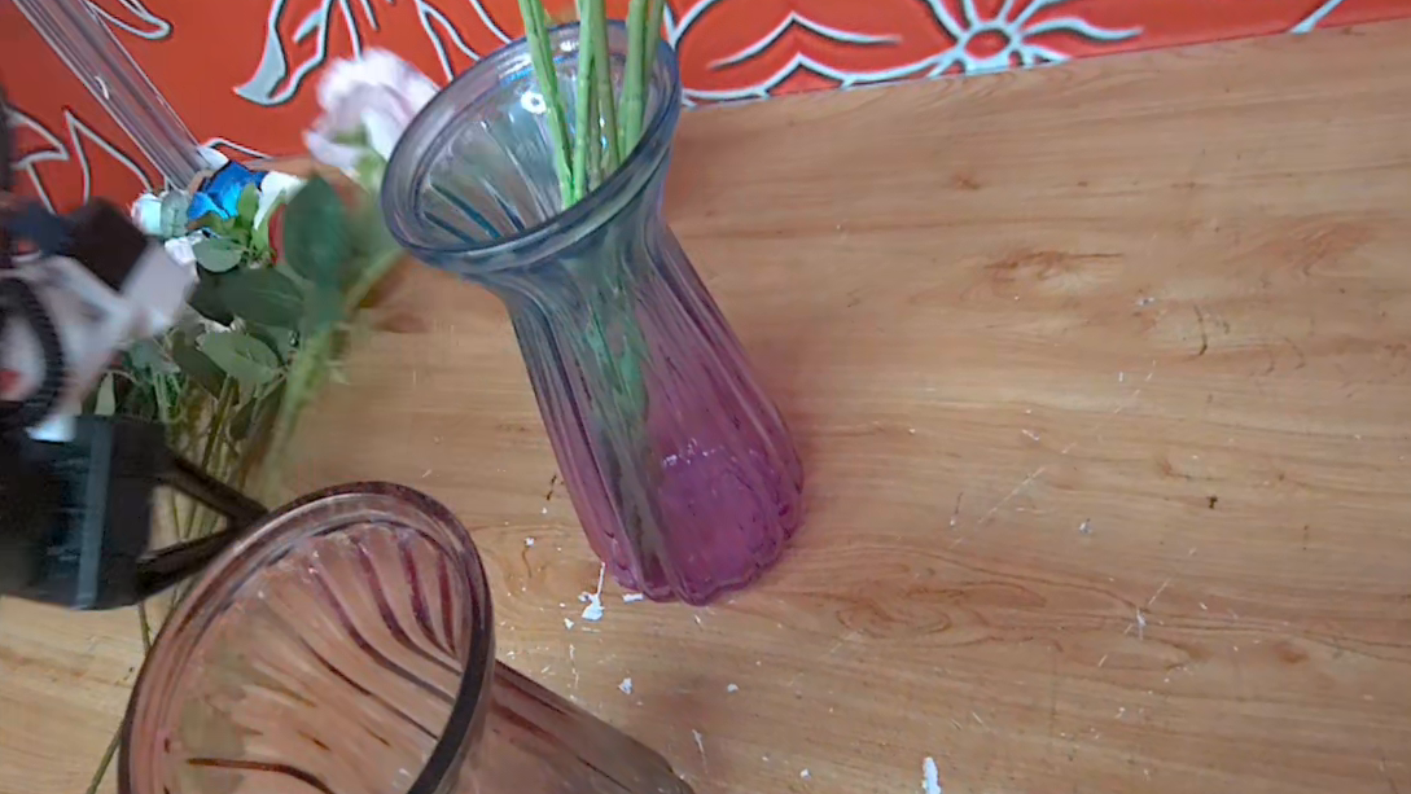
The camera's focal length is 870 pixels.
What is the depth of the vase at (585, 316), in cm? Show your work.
Real size ~ 22.2 cm
Endpoints: (503, 50), (672, 598)
Apparent size = sqrt((672 - 503)**2 + (598 - 50)**2) = 573 px
Depth = focal length * real size / apparent size = 870 * 22.2 / 573 = 33.7 cm
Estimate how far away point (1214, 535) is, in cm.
35.1
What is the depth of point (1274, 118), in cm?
44.3
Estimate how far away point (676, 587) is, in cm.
39.9
